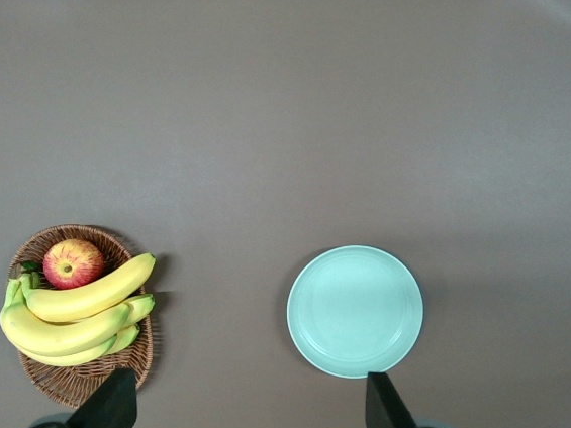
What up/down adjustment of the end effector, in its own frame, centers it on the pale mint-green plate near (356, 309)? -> 7 cm down.
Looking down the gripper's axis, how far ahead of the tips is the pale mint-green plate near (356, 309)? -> 42 cm.
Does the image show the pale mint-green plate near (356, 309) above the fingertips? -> Yes.
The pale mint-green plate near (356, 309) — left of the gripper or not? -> No.
